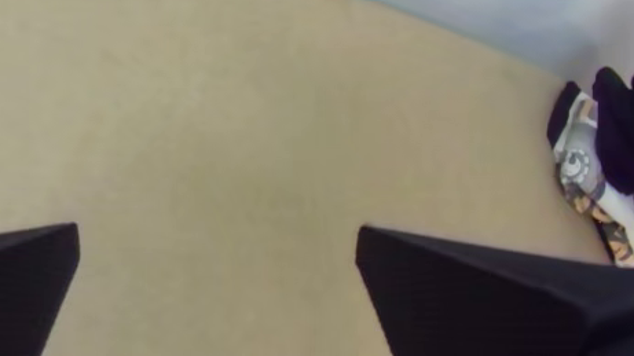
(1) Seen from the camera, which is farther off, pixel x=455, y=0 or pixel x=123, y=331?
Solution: Pixel x=455, y=0
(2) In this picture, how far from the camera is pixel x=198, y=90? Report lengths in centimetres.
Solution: 38.4cm
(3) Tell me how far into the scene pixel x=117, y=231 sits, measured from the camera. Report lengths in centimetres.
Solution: 31.1cm
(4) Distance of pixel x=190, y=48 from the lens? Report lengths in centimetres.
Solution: 39.5cm
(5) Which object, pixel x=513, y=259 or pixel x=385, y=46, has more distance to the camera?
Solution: Pixel x=385, y=46
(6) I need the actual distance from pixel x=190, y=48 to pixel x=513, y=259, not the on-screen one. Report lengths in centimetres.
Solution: 37.2cm
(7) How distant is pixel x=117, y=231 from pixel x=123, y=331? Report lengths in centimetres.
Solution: 7.2cm
